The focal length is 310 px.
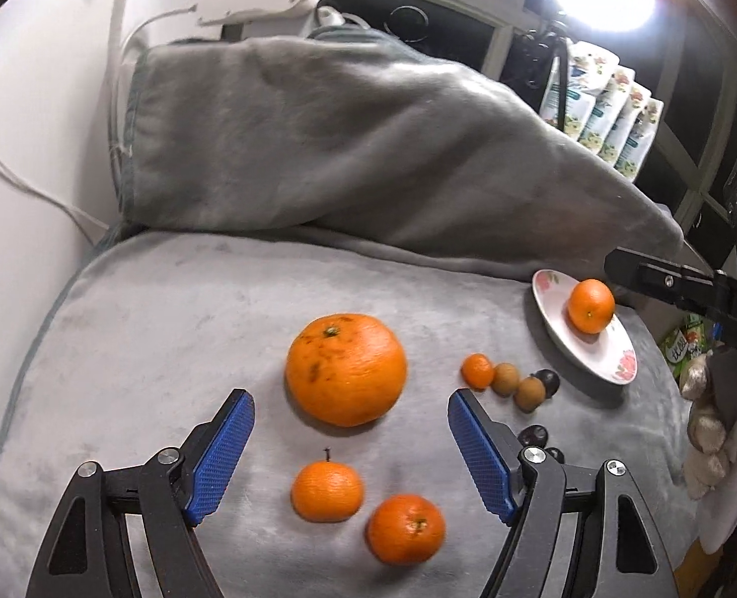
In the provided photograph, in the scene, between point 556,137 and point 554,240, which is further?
point 554,240

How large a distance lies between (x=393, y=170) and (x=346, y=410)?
20.3 cm

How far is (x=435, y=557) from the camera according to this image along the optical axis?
126mm

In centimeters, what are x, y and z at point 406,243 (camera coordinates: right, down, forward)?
(4.1, -6.0, 33.3)

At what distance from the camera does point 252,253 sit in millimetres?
273

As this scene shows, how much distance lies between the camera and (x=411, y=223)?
31.8 centimetres

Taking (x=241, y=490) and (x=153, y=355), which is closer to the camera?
(x=241, y=490)

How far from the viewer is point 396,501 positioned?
0.131m

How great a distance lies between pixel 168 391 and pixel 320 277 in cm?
16.0

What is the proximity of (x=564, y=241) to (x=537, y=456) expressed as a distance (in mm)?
359

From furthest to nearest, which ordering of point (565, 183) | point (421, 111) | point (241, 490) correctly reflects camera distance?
point (565, 183), point (421, 111), point (241, 490)

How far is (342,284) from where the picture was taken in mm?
272

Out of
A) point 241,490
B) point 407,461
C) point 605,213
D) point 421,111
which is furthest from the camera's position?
point 605,213

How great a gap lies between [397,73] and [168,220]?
0.249 meters

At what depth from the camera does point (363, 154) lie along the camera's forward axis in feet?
0.797

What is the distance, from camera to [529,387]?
215mm

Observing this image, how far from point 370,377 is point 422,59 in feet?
0.918

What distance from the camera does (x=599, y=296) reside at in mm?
282

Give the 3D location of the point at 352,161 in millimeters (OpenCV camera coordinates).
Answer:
(-12, -118, 246)

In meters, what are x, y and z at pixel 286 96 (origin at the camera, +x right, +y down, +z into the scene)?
(-0.065, -0.169, 0.211)

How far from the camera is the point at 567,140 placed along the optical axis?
254 millimetres

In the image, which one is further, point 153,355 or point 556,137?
point 556,137

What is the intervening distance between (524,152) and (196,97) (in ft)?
1.022
